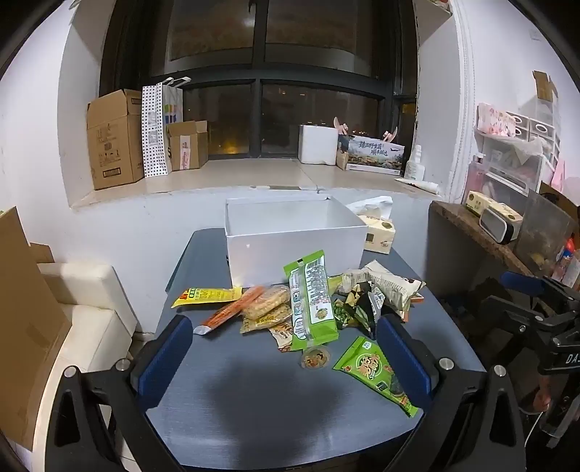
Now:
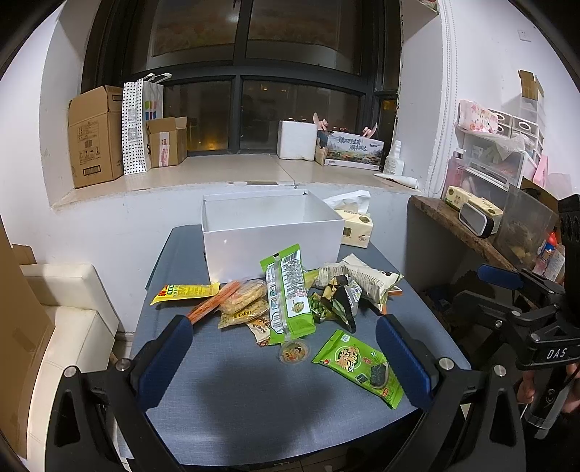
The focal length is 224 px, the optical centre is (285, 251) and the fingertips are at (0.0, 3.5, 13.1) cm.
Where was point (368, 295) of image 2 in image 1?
[391, 302]
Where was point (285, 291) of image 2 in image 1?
[308, 297]
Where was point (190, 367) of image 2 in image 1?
[209, 371]
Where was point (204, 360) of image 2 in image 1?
[224, 364]
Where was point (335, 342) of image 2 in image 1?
[357, 349]
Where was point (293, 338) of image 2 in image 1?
[315, 344]
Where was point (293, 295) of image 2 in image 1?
[316, 302]
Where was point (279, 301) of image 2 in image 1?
[302, 307]
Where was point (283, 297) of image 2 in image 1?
[306, 303]
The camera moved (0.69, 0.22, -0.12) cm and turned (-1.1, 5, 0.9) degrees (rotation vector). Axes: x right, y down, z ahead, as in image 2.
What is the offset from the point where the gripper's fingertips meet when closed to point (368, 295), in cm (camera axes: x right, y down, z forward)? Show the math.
Same point in image 1: (391, 302)
Lens distortion: too large to triangulate
Estimated depth ≈ 35.4 cm
Right of the camera ≈ 14.0 cm
Down from the camera ≈ 7.3 cm
Offset = (right, down, depth) − fingertips = (14.0, 7.3, 35.4) − (0.0, 3.5, 13.1) = (14.0, 3.8, 22.3) cm
Between the fingers? no
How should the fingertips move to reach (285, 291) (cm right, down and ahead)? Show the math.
Same point in image 1: (308, 297)
Lens distortion: small
Corrected for the turn = (308, 297) rotated by (1.1, -5, -0.9) degrees = (289, 292)
Disparity in x = 289 − 285 = 4 px, too small to triangulate
Estimated depth ≈ 33.3 cm
Right of the camera = (x − centre x) × depth / focal length = (285 − 285) × 33.3 / 224 = 0.0 cm
Down from the camera = (y − centre y) × depth / focal length = (291 − 251) × 33.3 / 224 = 5.9 cm
Offset = (right, down, depth) − fingertips = (0.0, 5.9, 33.3) − (0.0, 3.5, 13.1) = (0.0, 2.4, 20.2) cm
Between the fingers? no
